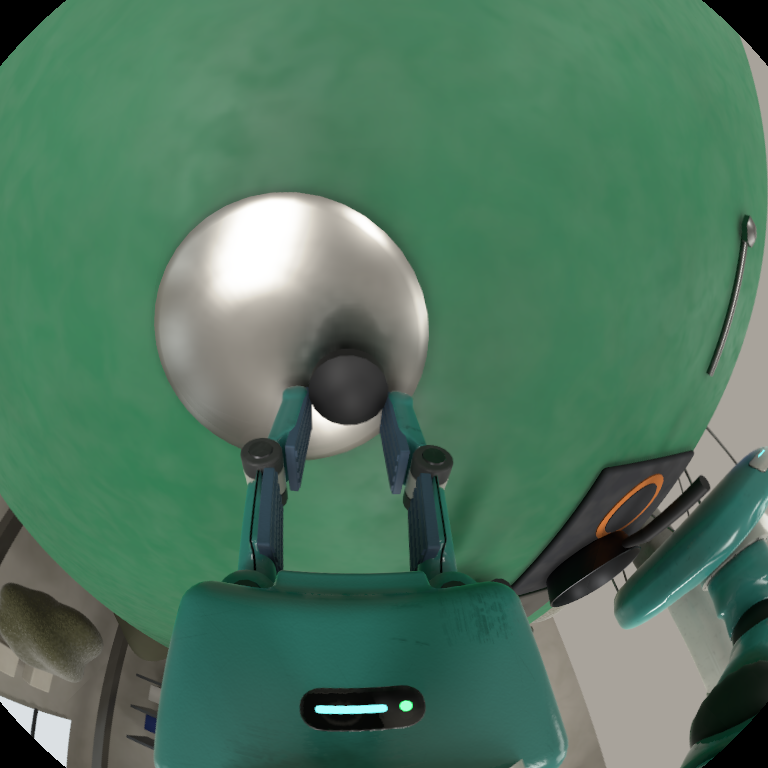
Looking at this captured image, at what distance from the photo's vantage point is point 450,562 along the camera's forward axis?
74mm

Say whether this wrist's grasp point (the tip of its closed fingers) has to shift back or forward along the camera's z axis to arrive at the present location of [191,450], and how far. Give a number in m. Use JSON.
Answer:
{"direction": "forward", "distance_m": 0.041}

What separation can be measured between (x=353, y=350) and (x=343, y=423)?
35mm

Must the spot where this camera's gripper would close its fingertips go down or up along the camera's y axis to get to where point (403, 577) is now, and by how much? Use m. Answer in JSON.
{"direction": "down", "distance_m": 0.021}

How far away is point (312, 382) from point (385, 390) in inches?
1.27

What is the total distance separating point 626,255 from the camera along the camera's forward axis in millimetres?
137

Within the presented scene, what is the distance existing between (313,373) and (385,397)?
0.034 m

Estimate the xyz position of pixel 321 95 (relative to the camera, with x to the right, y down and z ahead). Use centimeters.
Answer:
(-2.9, -13.2, 9.0)

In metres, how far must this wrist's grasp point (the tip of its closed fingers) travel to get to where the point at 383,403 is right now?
0.020

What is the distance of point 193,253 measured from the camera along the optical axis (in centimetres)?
11.2

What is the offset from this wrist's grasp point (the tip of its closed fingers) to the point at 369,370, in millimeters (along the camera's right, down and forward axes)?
(11, -26, -7)

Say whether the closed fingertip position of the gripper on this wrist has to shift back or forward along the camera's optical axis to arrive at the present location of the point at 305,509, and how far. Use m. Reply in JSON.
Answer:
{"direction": "forward", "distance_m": 0.077}

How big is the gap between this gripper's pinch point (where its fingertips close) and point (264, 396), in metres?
0.050

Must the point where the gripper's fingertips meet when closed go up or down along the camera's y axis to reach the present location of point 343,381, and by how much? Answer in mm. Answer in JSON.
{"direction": "up", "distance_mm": 21}

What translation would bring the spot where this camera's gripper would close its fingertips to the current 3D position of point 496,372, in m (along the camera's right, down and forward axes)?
(0.083, -0.027, 0.035)

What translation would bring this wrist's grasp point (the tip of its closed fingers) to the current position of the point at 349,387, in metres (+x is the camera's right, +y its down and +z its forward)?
(0.002, -0.018, -0.009)

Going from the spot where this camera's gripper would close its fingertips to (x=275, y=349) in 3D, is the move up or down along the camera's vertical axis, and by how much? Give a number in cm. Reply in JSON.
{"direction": "up", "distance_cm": 3.6}

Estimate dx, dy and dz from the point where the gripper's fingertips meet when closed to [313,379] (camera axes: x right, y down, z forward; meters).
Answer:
(-0.014, -0.022, -0.007)

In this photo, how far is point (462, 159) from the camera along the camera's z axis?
0.112 meters

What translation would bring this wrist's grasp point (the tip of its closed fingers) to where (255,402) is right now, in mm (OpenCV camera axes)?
(-52, -10, 17)
